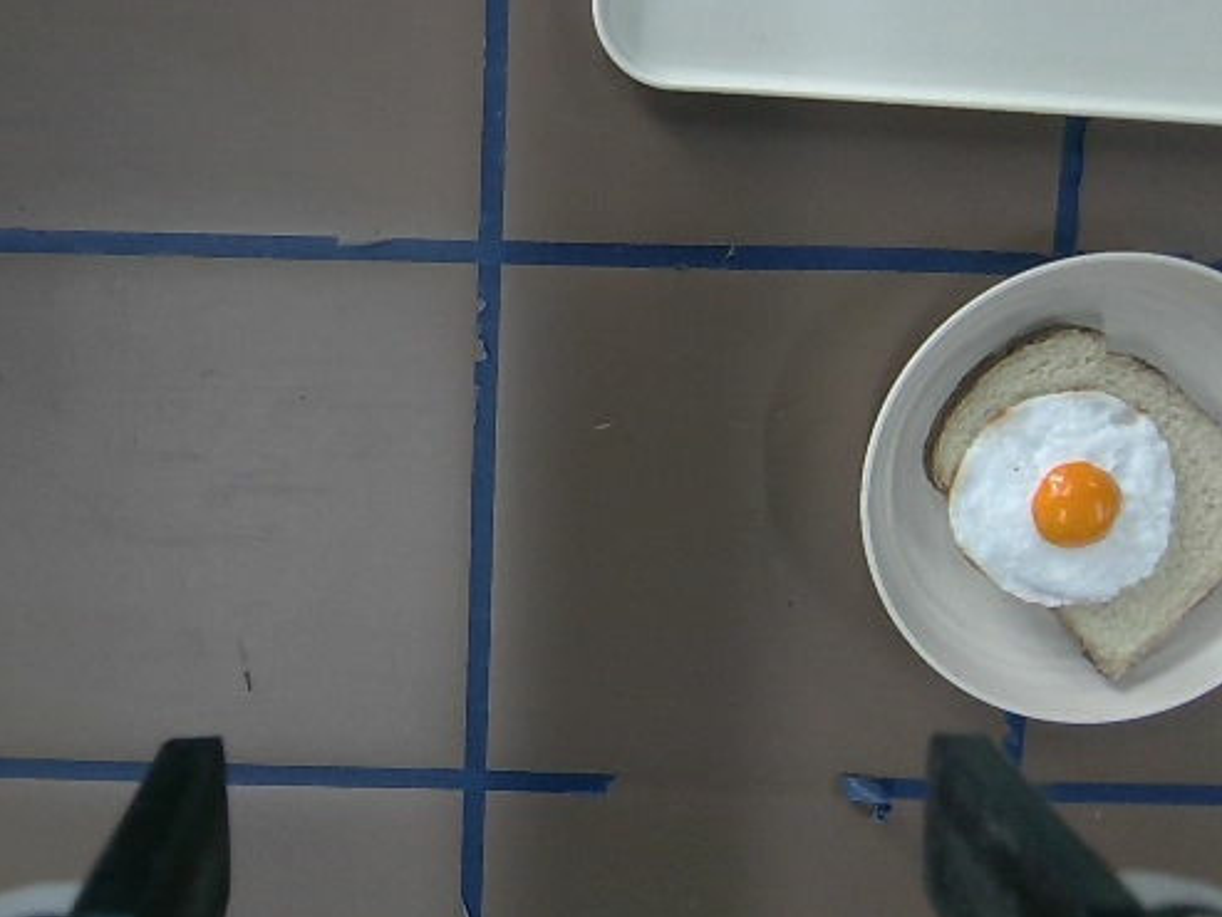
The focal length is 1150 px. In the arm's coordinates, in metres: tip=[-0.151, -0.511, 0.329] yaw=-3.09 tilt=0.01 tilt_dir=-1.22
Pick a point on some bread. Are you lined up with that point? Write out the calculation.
Bread: at (1218, 534)
Spot straight below the gripper: (514, 406)
Gap right in the picture ≈ 0.291 m
Gap up in the picture ≈ -0.057 m
Picture right, in the arm's axes = (cos(yaw), sin(yaw)) = (cos(-3.09), sin(-3.09)) = (-0.999, -0.052)
Picture up, in the arm's axes = (-sin(yaw), cos(yaw)) = (0.052, -0.999)
Move = gap right · picture right + gap up · picture up = 0.291 · (-0.999, -0.052) + (-0.057) · (0.052, -0.999) = (-0.294, 0.042) m
Target = tip + move = (-0.151, -0.511) + (-0.294, 0.042) = (-0.445, -0.469) m
Length of the move = √((-0.294)² + 0.042²) = 0.297 m
Lined up (within 0.02 m)? 0.297 ≥ 0.02, so no
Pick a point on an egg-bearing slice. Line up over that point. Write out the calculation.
Egg-bearing slice: at (1062, 491)
Spot straight below the gripper: (514, 406)
Gap right in the picture ≈ 0.219 m
Gap up in the picture ≈ -0.035 m
Picture right, in the arm's axes = (cos(yaw), sin(yaw)) = (cos(-3.09), sin(-3.09)) = (-0.999, -0.052)
Picture up, in the arm's axes = (-sin(yaw), cos(yaw)) = (0.052, -0.999)
Move = gap right · picture right + gap up · picture up = 0.219 · (-0.999, -0.052) + (-0.035) · (0.052, -0.999) = (-0.221, 0.024) m
Target = tip + move = (-0.151, -0.511) + (-0.221, 0.024) = (-0.372, -0.487) m
Length of the move = √((-0.221)² + 0.024²) = 0.222 m
Already lined up (within 0.02 m)? 0.222 ≥ 0.02, so no
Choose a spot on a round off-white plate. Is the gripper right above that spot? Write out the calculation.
Round off-white plate: at (1178, 313)
Spot straight below the gripper: (514, 406)
Gap right in the picture ≈ 0.273 m
Gap up in the picture ≈ 0.035 m
Picture right, in the arm's axes = (cos(yaw), sin(yaw)) = (cos(-3.09), sin(-3.09)) = (-0.999, -0.052)
Picture up, in the arm's axes = (-sin(yaw), cos(yaw)) = (0.052, -0.999)
Move = gap right · picture right + gap up · picture up = 0.273 · (-0.999, -0.052) + 0.035 · (0.052, -0.999) = (-0.271, -0.049) m
Target = tip + move = (-0.151, -0.511) + (-0.271, -0.049) = (-0.422, -0.560) m
Length of the move = √((-0.271)² + (-0.049)²) = 0.275 m
Lined up (within 0.02 m)? 0.275 ≥ 0.02, so no
